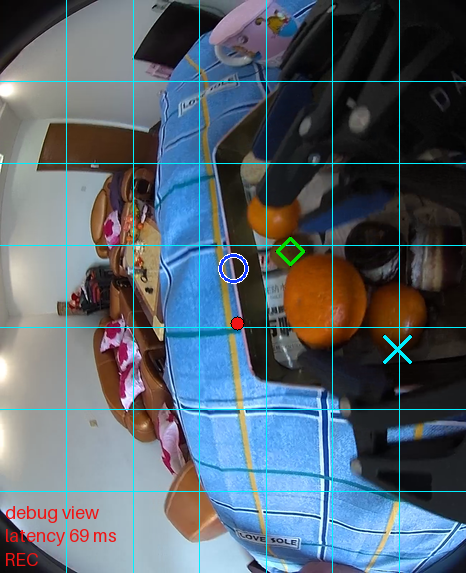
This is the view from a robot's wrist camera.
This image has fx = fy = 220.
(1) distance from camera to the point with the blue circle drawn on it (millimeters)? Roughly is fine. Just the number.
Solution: 158
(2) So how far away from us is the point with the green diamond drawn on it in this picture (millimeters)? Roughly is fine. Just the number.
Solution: 148
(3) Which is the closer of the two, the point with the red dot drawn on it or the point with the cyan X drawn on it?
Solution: point with the cyan X drawn on it
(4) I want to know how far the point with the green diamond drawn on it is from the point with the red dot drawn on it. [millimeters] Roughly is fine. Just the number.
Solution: 78
